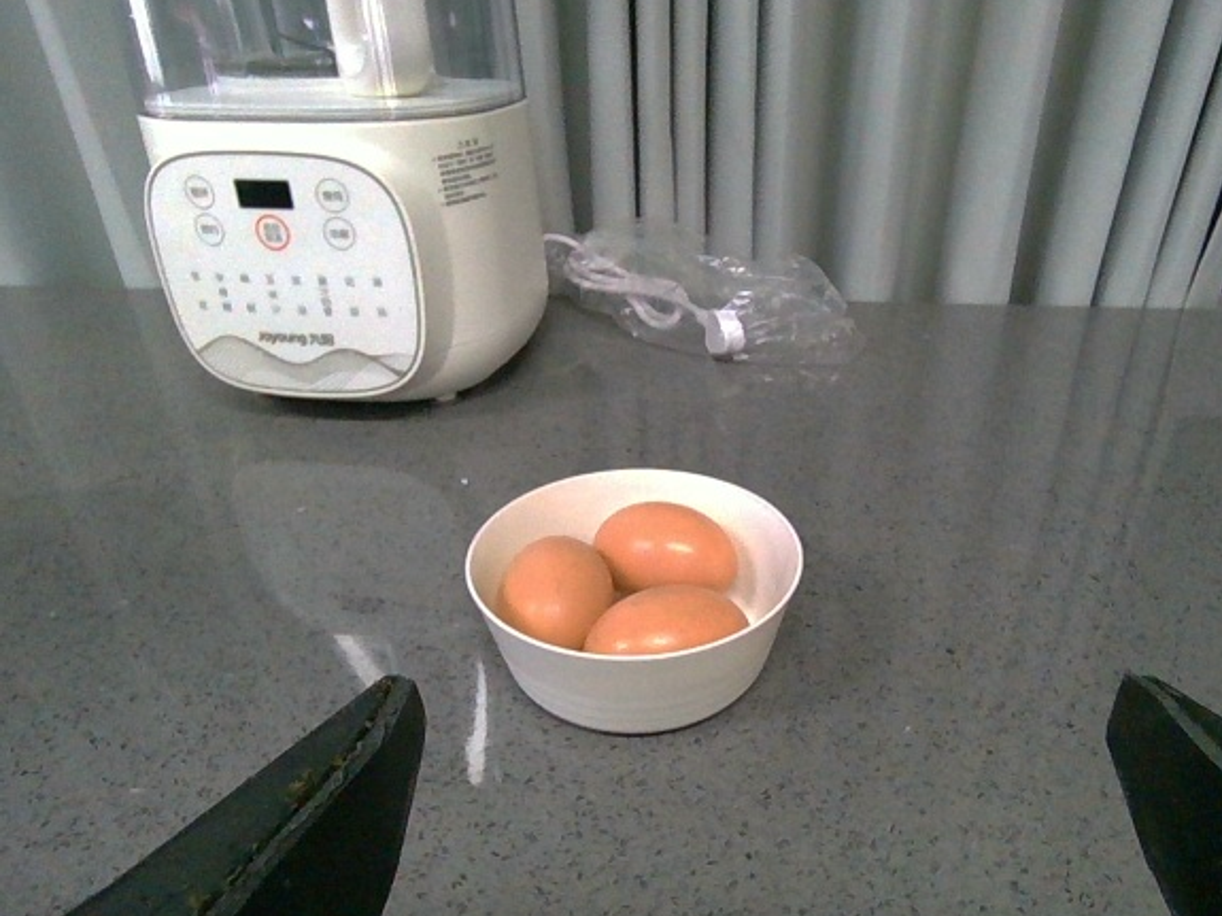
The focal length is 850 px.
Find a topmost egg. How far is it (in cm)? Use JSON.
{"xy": [653, 543], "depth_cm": 32.2}
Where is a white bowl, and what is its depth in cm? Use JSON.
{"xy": [676, 689], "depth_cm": 26.8}
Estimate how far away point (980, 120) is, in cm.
65.7
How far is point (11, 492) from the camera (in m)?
0.43
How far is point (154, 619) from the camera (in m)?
0.34
